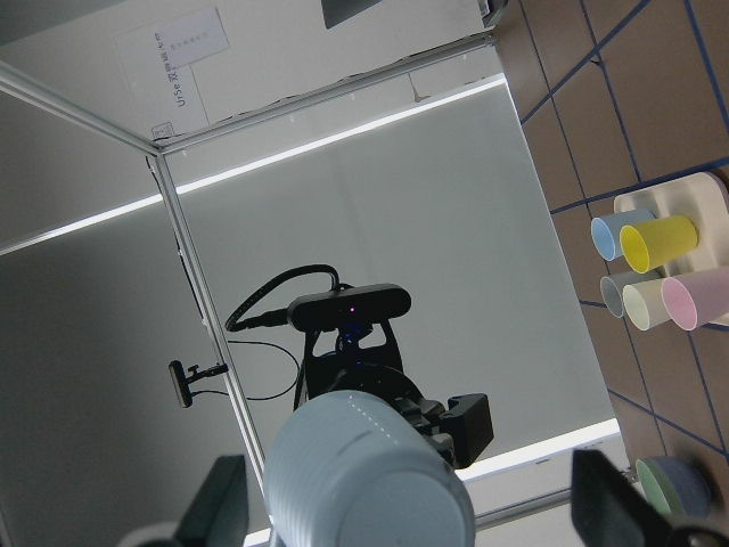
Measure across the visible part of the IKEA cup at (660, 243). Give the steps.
Physical size ~ 6.6 cm
Edge pixels: (650, 221), (668, 261)
Apparent size = sqrt((668 - 650)**2 + (261 - 221)**2) = 44 px
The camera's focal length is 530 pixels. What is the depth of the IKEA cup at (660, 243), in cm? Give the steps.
Depth = focal length * physical size / apparent size = 530 * 6.6 / 44 = 79.5 cm
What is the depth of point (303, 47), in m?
2.523
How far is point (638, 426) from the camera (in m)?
1.243
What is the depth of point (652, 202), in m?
0.858
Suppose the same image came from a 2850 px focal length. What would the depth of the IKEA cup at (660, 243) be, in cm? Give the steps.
Depth = focal length * physical size / apparent size = 2850 * 6.6 / 44 = 427.5 cm
